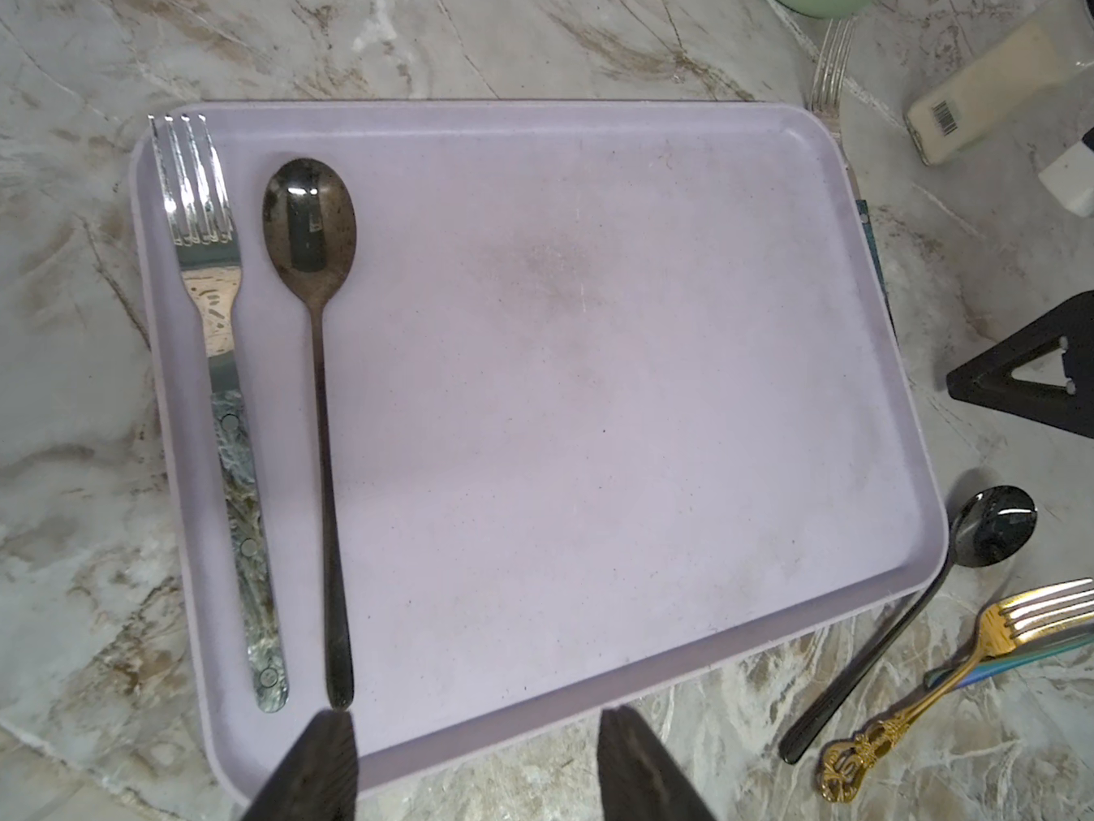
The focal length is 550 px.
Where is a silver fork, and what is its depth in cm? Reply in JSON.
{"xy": [203, 233], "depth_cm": 22.4}
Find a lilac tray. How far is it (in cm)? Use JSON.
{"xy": [635, 486], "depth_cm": 26.2}
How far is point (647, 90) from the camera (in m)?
0.309
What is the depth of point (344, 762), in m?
0.088
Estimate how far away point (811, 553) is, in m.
0.284
